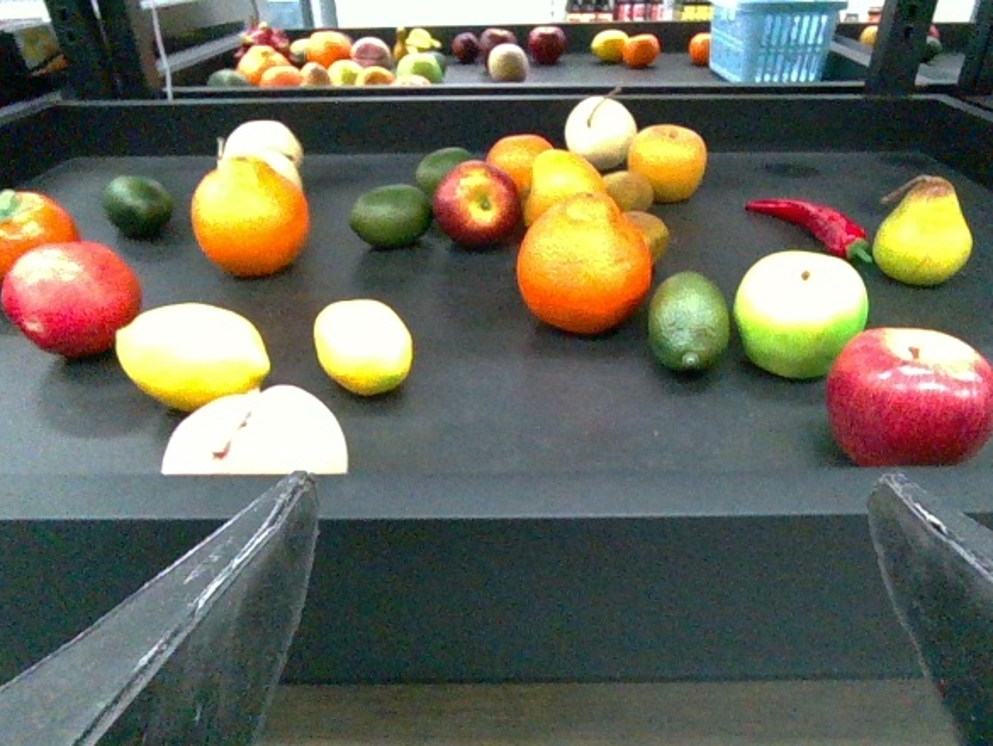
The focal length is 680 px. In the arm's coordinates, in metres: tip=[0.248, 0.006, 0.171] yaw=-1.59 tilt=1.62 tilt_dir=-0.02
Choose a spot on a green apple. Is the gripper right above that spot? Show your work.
Green apple: pixel (800, 313)
Spot straight below the gripper: below the picture
Error right in the picture ≈ 0.161 m
Error up in the picture ≈ 0.318 m
Picture right, in the arm's axes = (cos(yaw), sin(yaw)) = (cos(-1.59), sin(-1.59)) = (-0.019, -1.000)
Picture up, in the arm's axes = (-sin(yaw), cos(yaw)) = (1.000, -0.019)
Move = error right × picture right + error up × picture up = 0.161 × (-0.019, -1.000) + 0.318 × (1.000, -0.019) = (0.315, -0.167) m
New position = tip + move = (0.248, 0.006) + (0.315, -0.167) = (0.563, -0.161) m
Length of the move = √(0.315² + (-0.167)²) = 0.357 m
Lined up (within 0.02 m)? 0.357 ≥ 0.02, so no
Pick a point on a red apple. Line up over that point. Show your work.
Red apple: pixel (910, 395)
Spot straight below the gripper: below the picture
Error right in the picture ≈ 0.174 m
Error up in the picture ≈ 0.204 m
Picture right, in the arm's axes = (cos(yaw), sin(yaw)) = (cos(-1.59), sin(-1.59)) = (-0.019, -1.000)
Picture up, in the arm's axes = (-sin(yaw), cos(yaw)) = (1.000, -0.019)
Move = error right × picture right + error up × picture up = 0.174 × (-0.019, -1.000) + 0.204 × (1.000, -0.019) = (0.201, -0.178) m
New position = tip + move = (0.248, 0.006) + (0.201, -0.178) = (0.449, -0.172) m
Length of the move = √(0.201² + (-0.178)²) = 0.268 m
Already lined up (within 0.02 m)? 0.268 ≥ 0.02, so no
